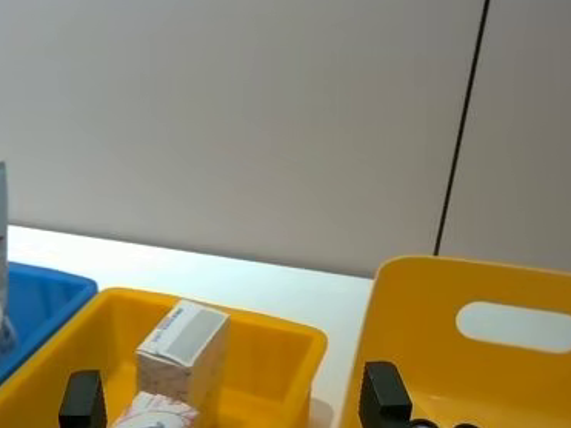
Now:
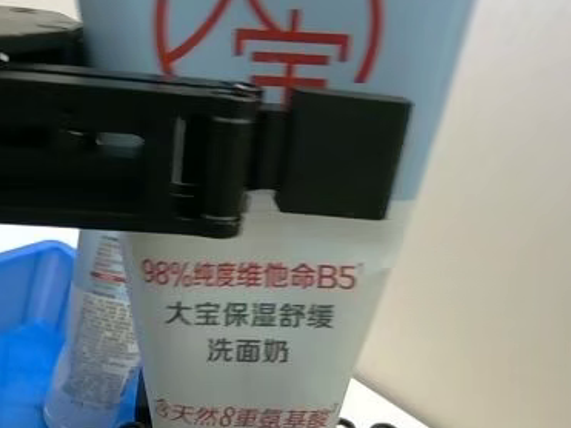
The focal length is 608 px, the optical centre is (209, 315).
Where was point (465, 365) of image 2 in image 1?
[305, 206]
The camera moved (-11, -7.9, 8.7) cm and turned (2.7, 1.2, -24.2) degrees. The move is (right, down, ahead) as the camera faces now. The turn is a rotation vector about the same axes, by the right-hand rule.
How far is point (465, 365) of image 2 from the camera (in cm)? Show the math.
Same point in image 1: (305, 206)
Lens distortion: small
Without the rotation = (305, 206) rotated by (-2.7, -1.2, 24.2) degrees = (322, 281)
Disparity in x = 322 - 465 = -143 px
Pixels from centre = 322 - 209 = 113 px
Depth = (focal length · move right - pixels from centre · move ahead) / disparity = (608 · (-11) - 113 · 8.7) / (-143) = (-6688 - 983.1) / (-143) = -7671.1 / (-143) = 53.6 cm
